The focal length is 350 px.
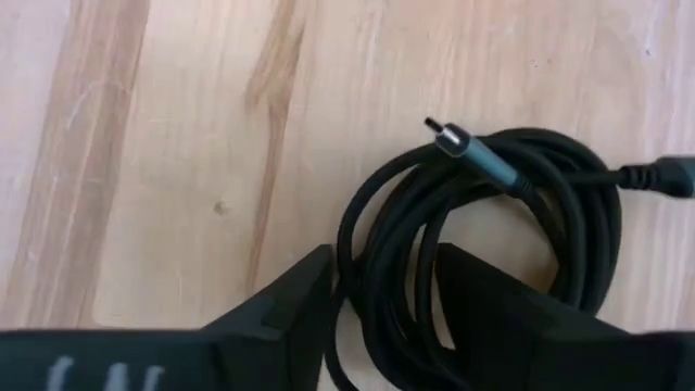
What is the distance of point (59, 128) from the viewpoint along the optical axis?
10.1 cm

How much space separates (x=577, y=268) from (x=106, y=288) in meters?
0.133

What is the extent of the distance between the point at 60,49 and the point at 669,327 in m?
0.207

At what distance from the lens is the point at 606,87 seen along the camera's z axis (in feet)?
0.370

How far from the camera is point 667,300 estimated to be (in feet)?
0.374

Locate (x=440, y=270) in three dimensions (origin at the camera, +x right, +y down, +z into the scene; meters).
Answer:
(0.026, 0.021, 0.101)

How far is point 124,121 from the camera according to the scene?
103 mm

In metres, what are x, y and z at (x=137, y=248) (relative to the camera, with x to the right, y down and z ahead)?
(-0.062, 0.015, 0.103)

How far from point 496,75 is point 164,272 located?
0.386 ft

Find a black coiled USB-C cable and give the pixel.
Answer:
(510,218)

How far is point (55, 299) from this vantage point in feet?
0.332

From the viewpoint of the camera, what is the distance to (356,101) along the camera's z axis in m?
0.107

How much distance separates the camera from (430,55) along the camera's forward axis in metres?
0.109

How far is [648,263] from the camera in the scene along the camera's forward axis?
0.114m

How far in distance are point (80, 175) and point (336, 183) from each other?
7.4 cm
